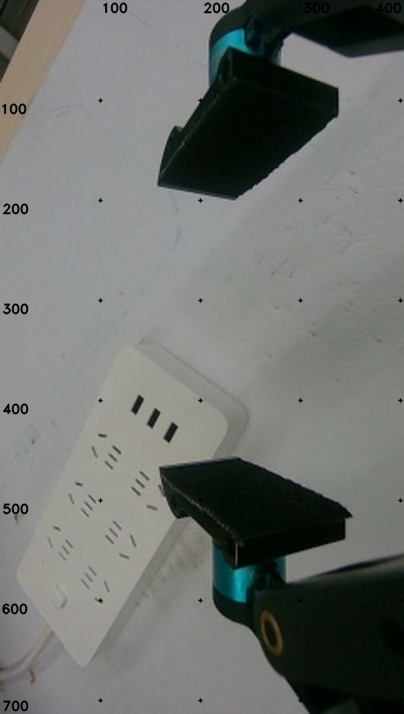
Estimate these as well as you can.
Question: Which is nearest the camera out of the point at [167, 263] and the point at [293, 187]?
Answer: point at [293, 187]

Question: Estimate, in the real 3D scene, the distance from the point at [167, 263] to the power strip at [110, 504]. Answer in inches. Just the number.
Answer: 6.4

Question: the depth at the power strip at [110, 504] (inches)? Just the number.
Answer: 9.3

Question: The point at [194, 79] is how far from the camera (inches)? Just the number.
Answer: 9.3

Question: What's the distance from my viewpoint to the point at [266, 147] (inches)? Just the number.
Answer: 3.6

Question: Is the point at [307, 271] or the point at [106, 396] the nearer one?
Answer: point at [307, 271]

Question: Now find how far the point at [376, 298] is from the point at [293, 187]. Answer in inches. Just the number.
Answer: 3.1

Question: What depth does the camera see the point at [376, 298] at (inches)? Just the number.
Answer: 7.4

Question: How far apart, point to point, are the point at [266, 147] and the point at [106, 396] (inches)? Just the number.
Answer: 7.1

